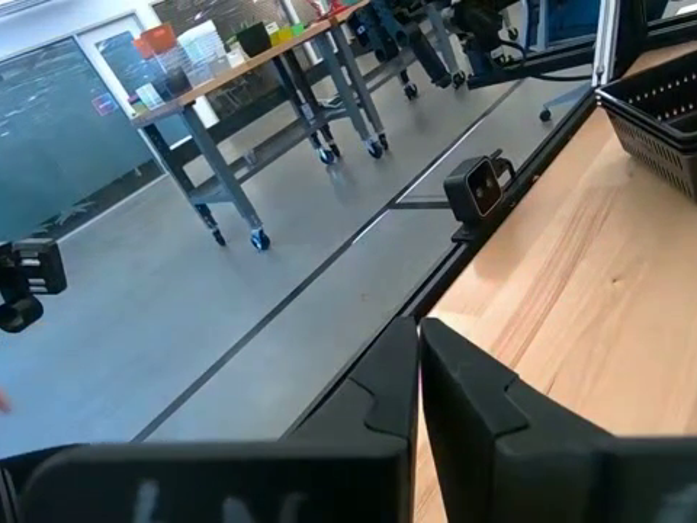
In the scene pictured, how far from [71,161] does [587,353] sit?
444.8 cm

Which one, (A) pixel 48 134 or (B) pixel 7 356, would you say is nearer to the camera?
(B) pixel 7 356

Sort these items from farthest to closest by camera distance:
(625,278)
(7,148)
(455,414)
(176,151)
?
(7,148) > (176,151) > (625,278) > (455,414)

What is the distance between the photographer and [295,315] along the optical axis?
6.915ft

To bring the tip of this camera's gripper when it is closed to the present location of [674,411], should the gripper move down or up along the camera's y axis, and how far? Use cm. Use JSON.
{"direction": "down", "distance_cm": 5.0}

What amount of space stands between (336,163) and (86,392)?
7.828ft

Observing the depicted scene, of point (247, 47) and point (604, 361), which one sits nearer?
point (604, 361)

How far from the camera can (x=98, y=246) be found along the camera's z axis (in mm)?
3829

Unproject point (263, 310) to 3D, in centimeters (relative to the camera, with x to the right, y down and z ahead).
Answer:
(-40.0, 23.1, 226.3)

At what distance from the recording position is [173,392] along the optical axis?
6.512 ft

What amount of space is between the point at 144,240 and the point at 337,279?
2285 mm

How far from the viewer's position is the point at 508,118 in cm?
302.2

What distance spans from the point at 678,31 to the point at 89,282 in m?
3.823

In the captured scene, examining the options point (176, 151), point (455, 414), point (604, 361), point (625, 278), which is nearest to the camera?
point (455, 414)

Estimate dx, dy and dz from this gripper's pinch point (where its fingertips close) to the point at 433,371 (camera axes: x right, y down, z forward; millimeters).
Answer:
(0, 3, -15)

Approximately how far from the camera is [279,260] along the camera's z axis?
2.669 meters

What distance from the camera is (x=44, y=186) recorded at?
3851 millimetres

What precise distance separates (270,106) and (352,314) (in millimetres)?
2400

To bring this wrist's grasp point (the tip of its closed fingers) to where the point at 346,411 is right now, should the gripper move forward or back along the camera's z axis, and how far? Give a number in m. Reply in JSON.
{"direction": "back", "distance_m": 0.045}

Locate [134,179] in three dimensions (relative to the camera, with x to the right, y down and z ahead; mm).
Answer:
(-1853, -713, 4181)

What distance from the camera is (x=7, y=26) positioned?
140.55 inches

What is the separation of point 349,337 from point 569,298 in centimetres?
152.1

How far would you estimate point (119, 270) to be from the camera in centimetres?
354.5

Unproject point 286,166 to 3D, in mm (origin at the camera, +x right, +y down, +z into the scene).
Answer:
(-553, -864, 4309)

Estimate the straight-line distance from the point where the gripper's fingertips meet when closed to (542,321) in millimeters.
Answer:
210

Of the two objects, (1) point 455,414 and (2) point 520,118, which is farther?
(2) point 520,118

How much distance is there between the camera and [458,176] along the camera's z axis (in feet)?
1.333
